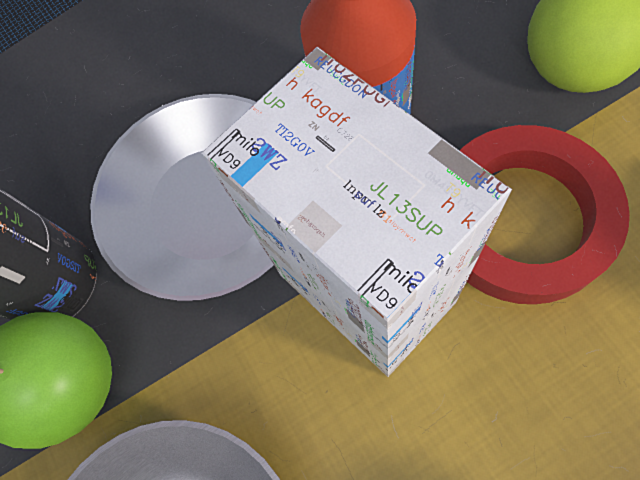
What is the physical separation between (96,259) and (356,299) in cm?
25.7

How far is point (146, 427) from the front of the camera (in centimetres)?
29.9

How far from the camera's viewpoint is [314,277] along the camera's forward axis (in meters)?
0.234

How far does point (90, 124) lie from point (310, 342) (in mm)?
244

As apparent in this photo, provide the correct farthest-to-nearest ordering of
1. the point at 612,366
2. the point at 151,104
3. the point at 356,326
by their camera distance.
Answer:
1. the point at 151,104
2. the point at 612,366
3. the point at 356,326

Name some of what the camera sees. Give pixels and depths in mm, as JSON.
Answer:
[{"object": "box", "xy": [358, 205], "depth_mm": 192}]

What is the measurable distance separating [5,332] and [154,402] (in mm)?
96

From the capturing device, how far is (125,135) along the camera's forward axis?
38.8 cm

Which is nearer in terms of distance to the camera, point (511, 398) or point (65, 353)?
point (65, 353)

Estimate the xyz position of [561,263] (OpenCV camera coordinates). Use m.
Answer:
(0.142, 0.014, 0.321)

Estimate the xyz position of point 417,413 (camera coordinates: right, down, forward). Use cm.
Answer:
(5.8, 10.3, 32.4)

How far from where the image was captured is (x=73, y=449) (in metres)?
0.340

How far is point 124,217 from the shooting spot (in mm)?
378

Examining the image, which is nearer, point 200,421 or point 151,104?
point 200,421

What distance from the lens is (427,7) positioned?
42.5 cm

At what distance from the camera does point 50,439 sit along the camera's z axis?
0.986 ft

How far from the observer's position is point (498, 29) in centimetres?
41.1

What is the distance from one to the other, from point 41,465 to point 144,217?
17.0 cm
